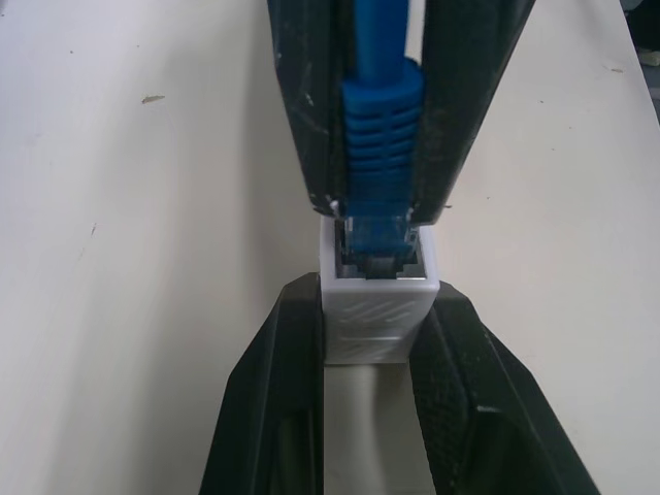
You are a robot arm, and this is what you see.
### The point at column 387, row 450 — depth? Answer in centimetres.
9cm

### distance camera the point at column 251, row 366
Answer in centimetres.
7cm

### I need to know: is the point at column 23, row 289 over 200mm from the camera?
No

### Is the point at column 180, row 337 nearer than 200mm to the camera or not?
Yes

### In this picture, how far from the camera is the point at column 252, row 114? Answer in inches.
5in

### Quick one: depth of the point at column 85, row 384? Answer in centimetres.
9cm

